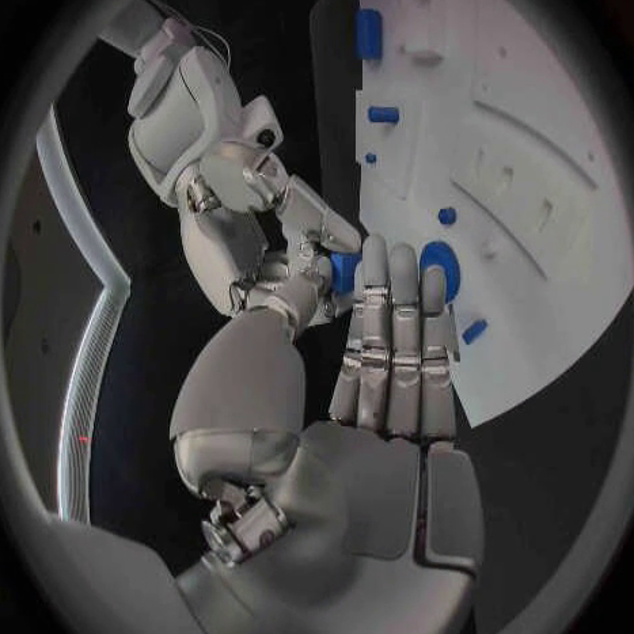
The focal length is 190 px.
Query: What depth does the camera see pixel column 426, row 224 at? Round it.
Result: 19 cm
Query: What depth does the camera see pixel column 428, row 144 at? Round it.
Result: 14 cm
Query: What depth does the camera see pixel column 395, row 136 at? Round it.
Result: 18 cm
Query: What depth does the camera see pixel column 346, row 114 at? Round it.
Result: 31 cm
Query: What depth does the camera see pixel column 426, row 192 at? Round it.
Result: 17 cm
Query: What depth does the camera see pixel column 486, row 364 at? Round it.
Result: 14 cm
